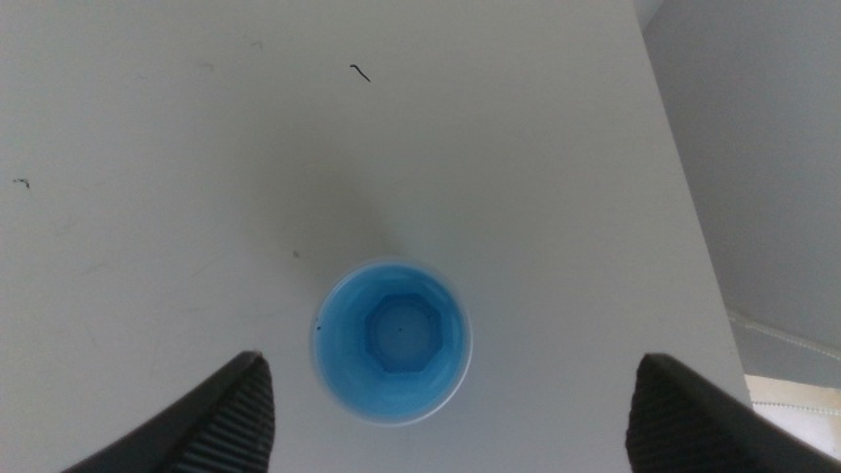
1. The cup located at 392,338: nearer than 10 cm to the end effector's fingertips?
no
